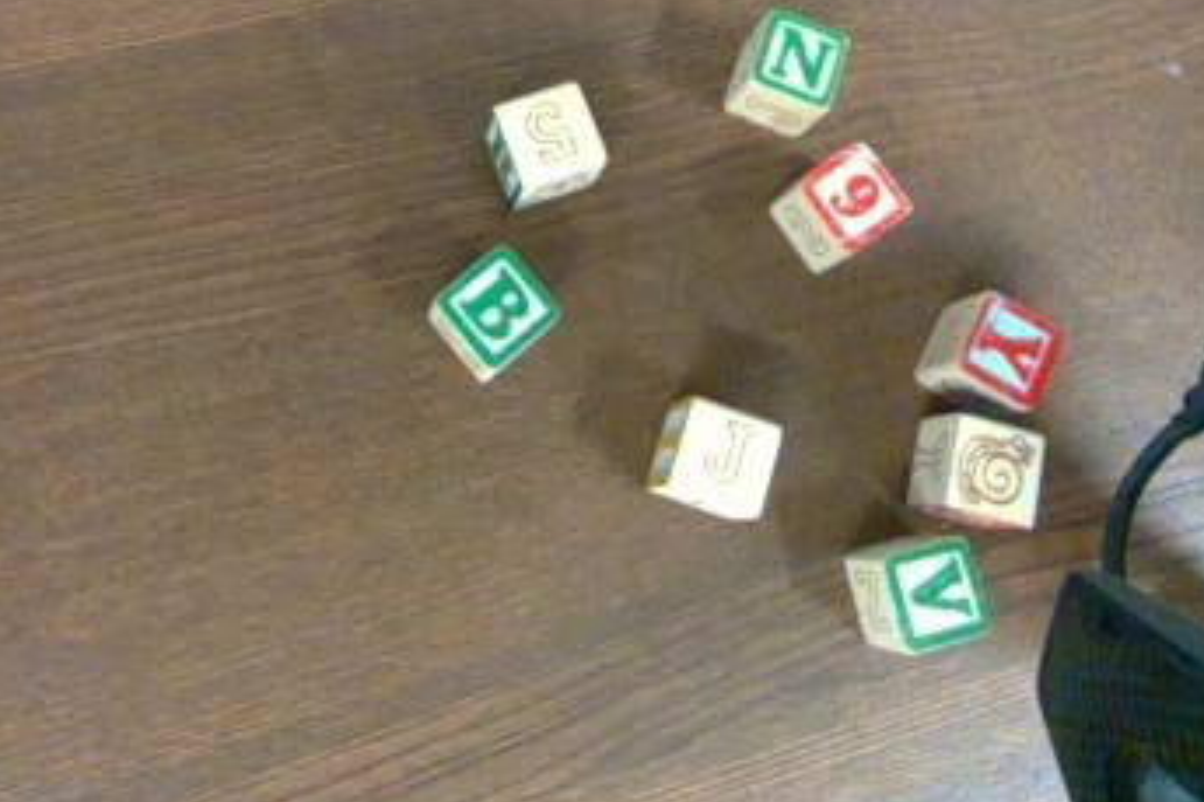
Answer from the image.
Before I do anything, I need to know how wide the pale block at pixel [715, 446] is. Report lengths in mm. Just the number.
36
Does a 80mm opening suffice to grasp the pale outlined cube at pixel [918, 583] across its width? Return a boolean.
True
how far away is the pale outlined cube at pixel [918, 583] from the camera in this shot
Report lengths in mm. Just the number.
354
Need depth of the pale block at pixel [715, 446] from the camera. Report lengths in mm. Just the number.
359
